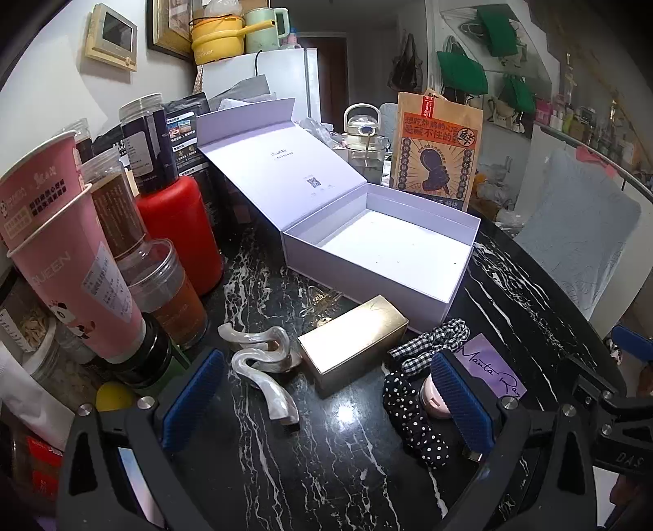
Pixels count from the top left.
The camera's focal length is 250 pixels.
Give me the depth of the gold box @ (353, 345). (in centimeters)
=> Approx. 21.4cm
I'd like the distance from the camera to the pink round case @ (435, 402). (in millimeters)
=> Approx. 181mm
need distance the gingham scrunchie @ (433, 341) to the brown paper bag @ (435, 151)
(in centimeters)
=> Approx. 32.4cm
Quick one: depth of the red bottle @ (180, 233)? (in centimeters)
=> Approx. 25.2cm
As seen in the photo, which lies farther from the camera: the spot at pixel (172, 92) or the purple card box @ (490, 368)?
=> The spot at pixel (172, 92)
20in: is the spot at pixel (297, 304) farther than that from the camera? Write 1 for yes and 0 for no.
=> 0
